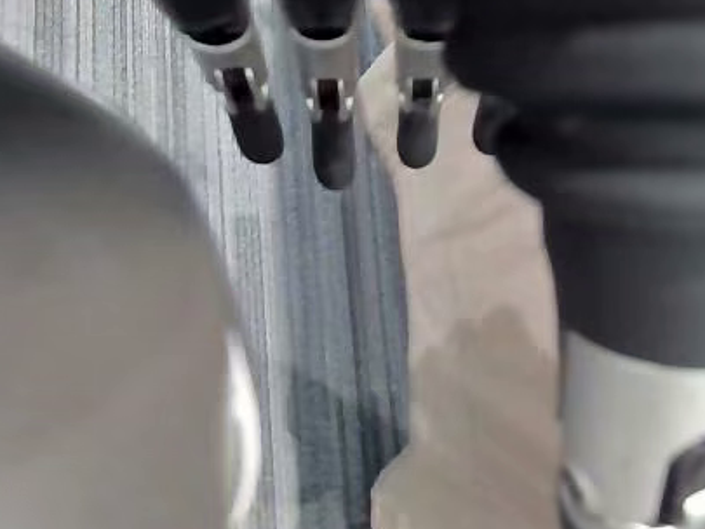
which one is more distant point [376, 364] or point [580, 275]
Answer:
point [376, 364]
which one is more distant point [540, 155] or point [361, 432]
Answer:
point [361, 432]
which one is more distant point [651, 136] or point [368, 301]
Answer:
point [368, 301]
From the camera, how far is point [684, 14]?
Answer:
~0.046 m
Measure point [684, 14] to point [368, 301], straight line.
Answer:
~0.607 m
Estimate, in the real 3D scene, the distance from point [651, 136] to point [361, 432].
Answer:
~0.600 m
